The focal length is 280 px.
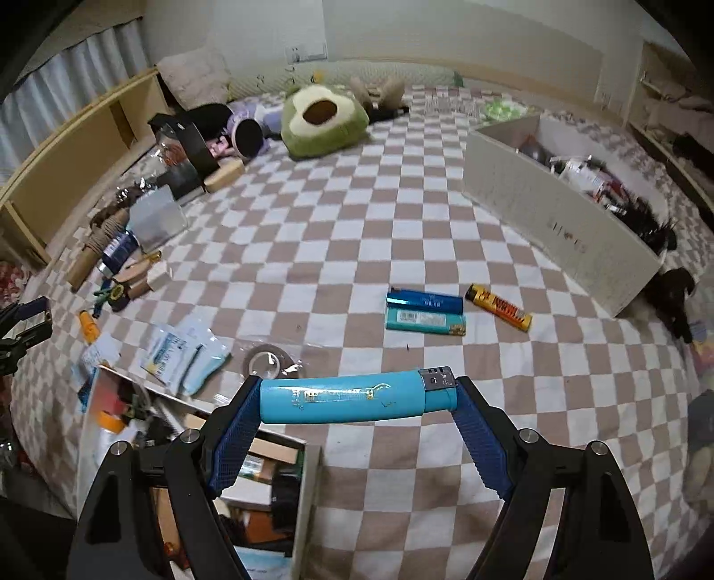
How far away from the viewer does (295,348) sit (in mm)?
266

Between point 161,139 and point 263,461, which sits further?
point 161,139

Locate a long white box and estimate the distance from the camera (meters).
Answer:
(558, 228), 0.270 meters

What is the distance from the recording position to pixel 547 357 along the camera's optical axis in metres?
0.234

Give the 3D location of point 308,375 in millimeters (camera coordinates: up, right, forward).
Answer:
(-64, -48, 250)

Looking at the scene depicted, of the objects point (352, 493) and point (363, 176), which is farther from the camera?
point (363, 176)

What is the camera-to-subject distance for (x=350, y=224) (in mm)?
359

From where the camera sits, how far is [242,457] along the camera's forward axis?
81 mm

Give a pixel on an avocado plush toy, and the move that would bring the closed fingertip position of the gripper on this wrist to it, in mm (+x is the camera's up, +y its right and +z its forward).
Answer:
(324, 121), offset (376, -66, 288)

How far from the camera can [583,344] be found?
0.770ft

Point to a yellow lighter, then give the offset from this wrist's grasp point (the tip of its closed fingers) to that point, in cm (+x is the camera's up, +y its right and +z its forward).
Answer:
[499,308], offset (3.5, 14.5, 13.4)

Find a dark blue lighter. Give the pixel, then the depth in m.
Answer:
(424, 302), 0.275 m

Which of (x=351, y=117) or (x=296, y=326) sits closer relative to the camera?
(x=296, y=326)

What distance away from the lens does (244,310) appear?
0.296 meters

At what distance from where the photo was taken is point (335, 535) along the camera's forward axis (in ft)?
0.547

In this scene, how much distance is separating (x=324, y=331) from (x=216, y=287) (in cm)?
16.2

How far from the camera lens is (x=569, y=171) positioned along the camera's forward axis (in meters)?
0.308

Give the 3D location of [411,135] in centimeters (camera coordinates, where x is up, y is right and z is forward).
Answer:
(36.6, 11.0, 50.0)

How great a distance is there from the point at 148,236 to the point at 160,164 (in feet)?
0.847

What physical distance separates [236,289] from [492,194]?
36.9 centimetres

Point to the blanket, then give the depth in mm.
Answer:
[357, 201], 386 mm

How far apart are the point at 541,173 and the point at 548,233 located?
0.273 feet

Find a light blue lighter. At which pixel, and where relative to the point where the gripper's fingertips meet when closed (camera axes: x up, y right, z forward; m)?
(353, 397), offset (0.001, -0.004, -0.025)
